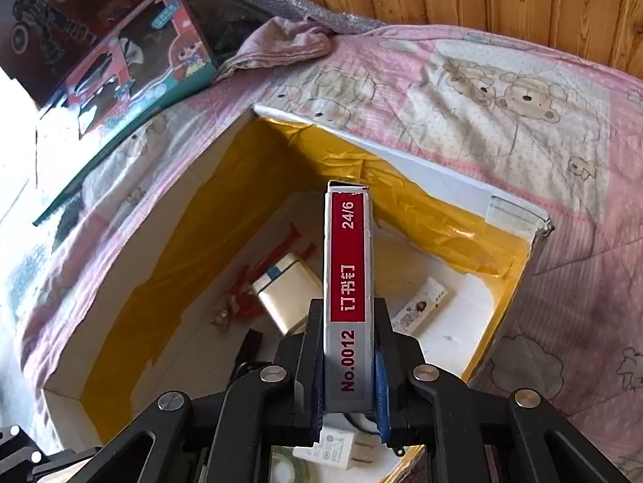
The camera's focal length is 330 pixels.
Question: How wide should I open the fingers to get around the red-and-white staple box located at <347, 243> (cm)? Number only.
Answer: 1.5

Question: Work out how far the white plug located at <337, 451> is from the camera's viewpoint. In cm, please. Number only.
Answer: 19.3

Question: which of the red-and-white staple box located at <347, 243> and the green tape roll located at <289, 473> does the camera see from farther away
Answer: green tape roll

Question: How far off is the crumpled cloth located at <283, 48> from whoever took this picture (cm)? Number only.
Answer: 45.2

